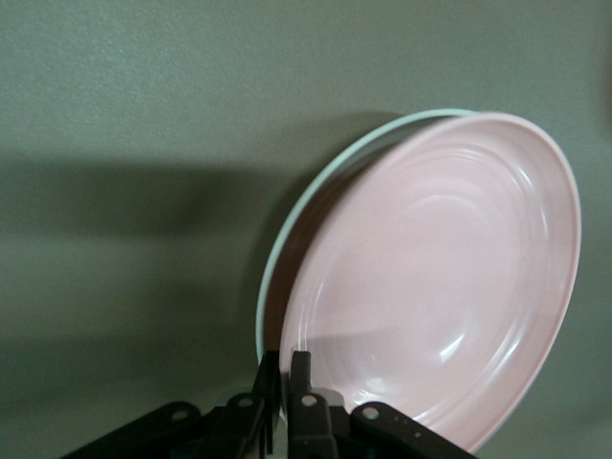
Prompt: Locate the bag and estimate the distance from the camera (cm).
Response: not in frame

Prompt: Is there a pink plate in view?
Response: yes

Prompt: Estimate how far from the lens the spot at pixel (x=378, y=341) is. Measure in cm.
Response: 18.7

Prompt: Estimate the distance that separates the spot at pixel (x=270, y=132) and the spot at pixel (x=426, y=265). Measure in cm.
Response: 10.0

